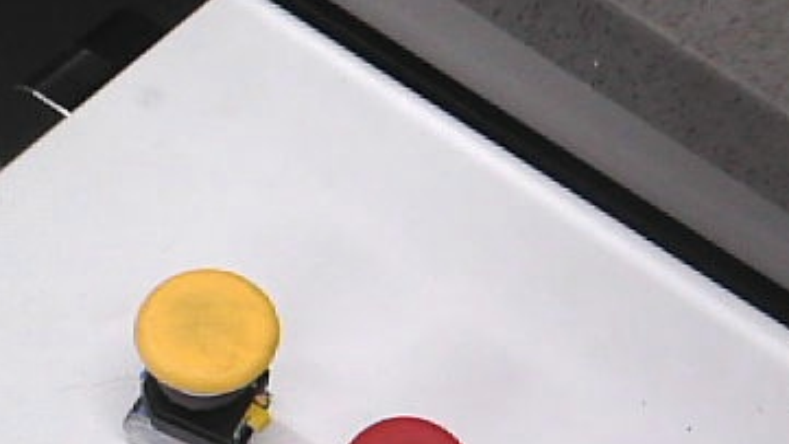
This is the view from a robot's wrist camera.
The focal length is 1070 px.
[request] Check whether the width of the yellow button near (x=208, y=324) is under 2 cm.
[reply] No.
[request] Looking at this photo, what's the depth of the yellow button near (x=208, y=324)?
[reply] About 295 mm.
